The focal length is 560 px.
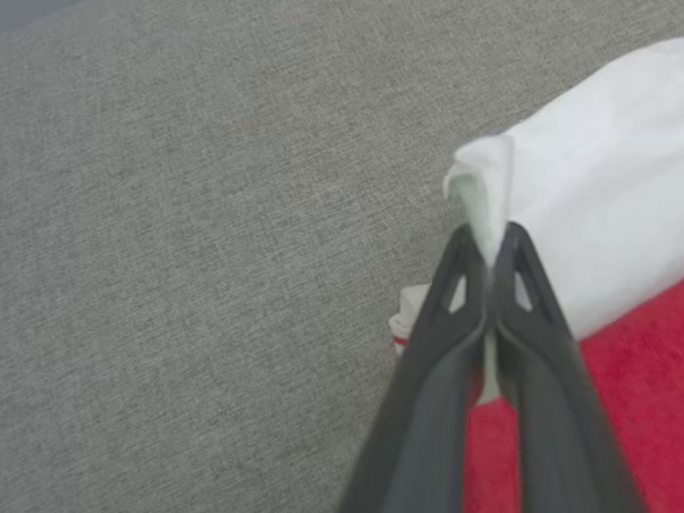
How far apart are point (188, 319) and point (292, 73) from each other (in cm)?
10.4

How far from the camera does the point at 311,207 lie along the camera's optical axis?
0.21 meters

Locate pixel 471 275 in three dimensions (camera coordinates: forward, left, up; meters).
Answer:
(0.091, -0.021, -0.003)

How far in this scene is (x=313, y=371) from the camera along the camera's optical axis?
0.19 m

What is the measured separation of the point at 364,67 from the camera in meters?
0.23

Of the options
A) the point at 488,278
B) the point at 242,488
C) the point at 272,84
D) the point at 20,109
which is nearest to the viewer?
the point at 488,278

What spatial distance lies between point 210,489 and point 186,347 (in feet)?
0.15

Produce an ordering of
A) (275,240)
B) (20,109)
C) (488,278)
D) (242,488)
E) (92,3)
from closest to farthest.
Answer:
1. (488,278)
2. (242,488)
3. (275,240)
4. (20,109)
5. (92,3)

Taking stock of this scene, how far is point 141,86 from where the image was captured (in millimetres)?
246

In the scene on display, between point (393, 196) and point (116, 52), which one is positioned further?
point (116, 52)

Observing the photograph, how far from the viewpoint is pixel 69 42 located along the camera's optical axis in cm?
27.0

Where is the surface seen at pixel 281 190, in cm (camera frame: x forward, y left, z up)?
(21.5, 2.2, 2.5)

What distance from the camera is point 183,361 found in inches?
8.05

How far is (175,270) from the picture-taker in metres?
0.21

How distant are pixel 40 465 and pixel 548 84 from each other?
0.726 feet

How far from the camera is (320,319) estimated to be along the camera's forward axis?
7.78 inches

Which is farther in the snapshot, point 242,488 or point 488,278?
point 242,488

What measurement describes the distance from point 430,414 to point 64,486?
173mm

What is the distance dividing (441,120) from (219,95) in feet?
0.30

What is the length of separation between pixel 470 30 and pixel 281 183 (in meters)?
0.10

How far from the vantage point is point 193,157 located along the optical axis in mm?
227

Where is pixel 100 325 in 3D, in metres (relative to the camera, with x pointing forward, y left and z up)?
(0.215, 0.081, -0.023)

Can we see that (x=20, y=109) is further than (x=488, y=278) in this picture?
Yes
